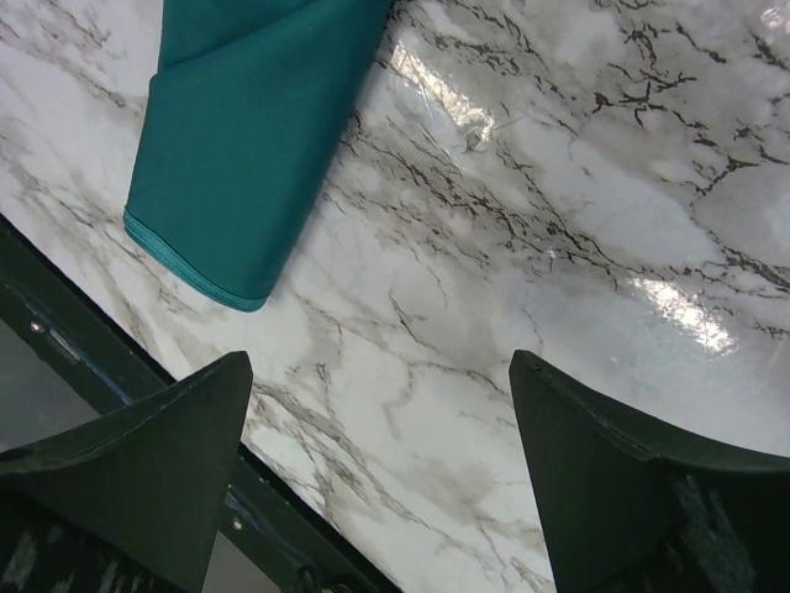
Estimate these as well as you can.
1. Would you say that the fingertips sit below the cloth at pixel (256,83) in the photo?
Yes.
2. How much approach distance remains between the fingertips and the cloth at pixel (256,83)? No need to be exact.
4 in.
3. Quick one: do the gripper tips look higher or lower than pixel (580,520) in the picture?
Higher.
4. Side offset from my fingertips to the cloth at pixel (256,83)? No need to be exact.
Left 2 in.
